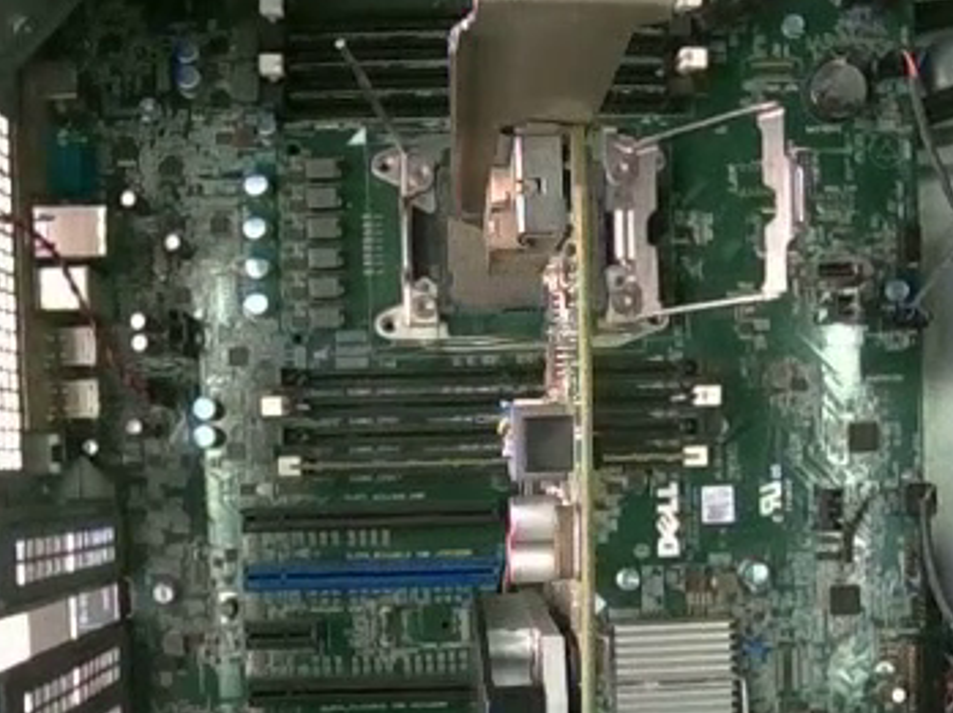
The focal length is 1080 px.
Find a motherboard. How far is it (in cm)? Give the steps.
Position in the image: (329, 449)
Endpoints: (97, 456), (918, 408)
Span in the image = √((918 - 97)² + (456 - 408)²) = 822 px
True span ≈ 29.4 cm
Distance = focal length · true span / span in the image = 1080 · 29.4 / 822 = 38.6 cm
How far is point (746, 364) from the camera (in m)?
0.385
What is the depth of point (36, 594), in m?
0.302
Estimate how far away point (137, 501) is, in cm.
38.2
